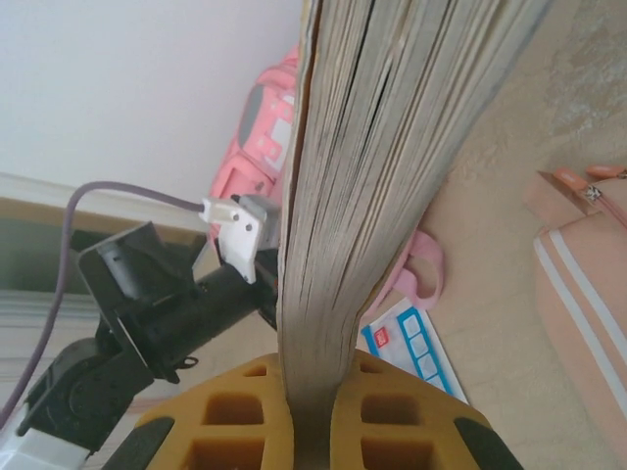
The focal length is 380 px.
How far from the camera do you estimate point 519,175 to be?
0.31 m

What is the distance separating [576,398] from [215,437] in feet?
0.94

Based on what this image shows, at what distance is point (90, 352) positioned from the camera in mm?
285

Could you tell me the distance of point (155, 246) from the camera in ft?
1.00

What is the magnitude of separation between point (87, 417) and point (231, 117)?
0.56 meters

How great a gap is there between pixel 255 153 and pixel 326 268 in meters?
0.51

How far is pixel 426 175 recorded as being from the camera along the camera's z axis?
0.06 meters

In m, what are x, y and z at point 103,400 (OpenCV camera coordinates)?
(-0.152, 0.120, 0.272)

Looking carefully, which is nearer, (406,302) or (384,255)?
(384,255)

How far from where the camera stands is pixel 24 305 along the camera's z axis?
31.98 inches

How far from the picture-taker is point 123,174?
28.67 inches

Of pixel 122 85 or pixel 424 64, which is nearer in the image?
pixel 424 64

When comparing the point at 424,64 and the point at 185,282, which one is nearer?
the point at 424,64

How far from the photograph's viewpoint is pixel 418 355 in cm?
36.0

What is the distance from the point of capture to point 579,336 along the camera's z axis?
0.833 feet

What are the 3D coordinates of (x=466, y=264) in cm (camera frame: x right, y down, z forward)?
(13.5, 2.8, 34.0)

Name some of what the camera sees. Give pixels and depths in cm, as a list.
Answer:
- pale pink pouch [578,274]: 25.4 cm
- book [393,127]: 5.4 cm

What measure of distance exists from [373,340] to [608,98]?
294 millimetres
